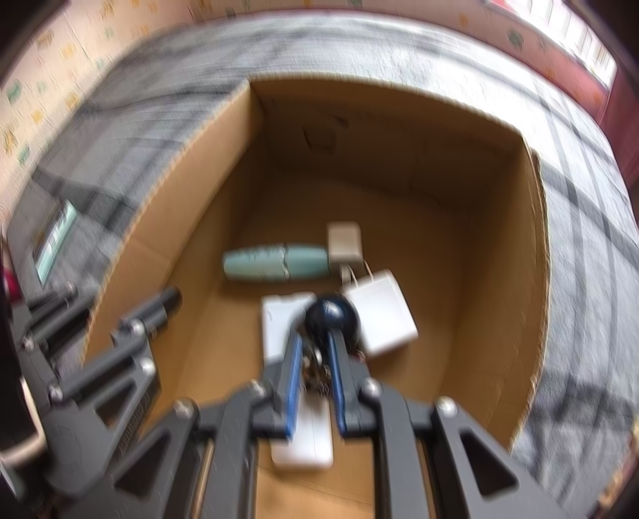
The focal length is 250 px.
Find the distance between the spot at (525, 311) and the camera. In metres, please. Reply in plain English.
The spot at (525, 311) is at a depth of 0.087 m.
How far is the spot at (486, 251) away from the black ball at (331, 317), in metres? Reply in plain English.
The estimated distance from the black ball at (331, 317) to the spot at (486, 251) is 0.130 m.
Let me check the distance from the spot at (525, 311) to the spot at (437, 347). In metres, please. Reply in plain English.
The spot at (525, 311) and the spot at (437, 347) are 0.096 m apart.
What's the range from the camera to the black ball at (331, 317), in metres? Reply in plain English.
Along the camera's viewing axis, the black ball at (331, 317) is 0.137 m out.
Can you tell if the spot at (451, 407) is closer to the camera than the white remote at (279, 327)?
yes
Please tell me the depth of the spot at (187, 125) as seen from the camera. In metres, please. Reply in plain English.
In this image, the depth of the spot at (187, 125) is roughly 0.305 m.
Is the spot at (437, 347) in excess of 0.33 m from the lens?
no
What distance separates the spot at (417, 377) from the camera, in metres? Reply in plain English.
The camera is separated from the spot at (417, 377) by 0.169 m.
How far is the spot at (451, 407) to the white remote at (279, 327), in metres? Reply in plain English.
The spot at (451, 407) and the white remote at (279, 327) sit about 0.136 m from each other.
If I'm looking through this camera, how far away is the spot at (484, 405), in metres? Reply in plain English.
The scene depth at the spot at (484, 405) is 0.094 m.
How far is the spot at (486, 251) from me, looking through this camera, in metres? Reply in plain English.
The scene depth at the spot at (486, 251) is 0.154 m.
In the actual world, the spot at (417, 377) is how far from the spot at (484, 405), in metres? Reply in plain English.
The vector from the spot at (417, 377) to the spot at (484, 405) has a length of 0.076 m.
